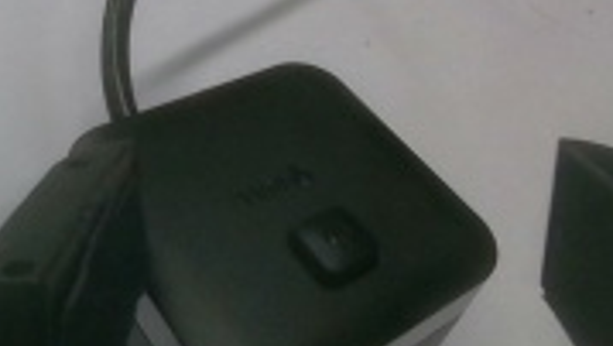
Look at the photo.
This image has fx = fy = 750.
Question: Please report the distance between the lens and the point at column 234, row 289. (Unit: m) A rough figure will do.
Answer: 0.11 meters

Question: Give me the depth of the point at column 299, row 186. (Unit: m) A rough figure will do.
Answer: 0.13 meters

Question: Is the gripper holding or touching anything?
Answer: The left finger appears to be against or just over the edge of a dark, boxy object, while the right finger is clear of it.

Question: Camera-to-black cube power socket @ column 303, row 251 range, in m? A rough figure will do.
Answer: 0.12 meters

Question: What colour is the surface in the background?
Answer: The surface is a pale greyish white.

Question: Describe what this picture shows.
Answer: A dark, rounded-corner box with a small raised button-like square on top and a cable at its back sits on a pale surface between two dark gripper fingers.

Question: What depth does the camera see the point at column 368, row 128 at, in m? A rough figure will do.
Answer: 0.14 meters

